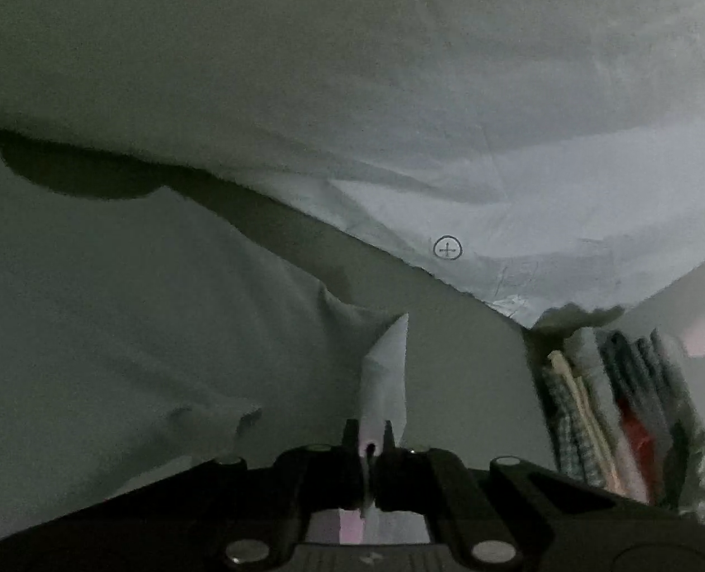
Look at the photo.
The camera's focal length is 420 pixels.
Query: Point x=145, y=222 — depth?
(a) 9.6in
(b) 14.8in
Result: a
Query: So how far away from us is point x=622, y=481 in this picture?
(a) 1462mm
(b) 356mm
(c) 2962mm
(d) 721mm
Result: b
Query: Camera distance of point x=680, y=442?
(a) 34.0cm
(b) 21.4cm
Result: a
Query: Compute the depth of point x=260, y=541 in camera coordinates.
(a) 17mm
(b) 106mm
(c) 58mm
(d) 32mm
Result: c
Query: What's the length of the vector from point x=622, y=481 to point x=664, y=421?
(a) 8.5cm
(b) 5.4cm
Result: a
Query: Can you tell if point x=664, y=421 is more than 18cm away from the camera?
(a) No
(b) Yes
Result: b
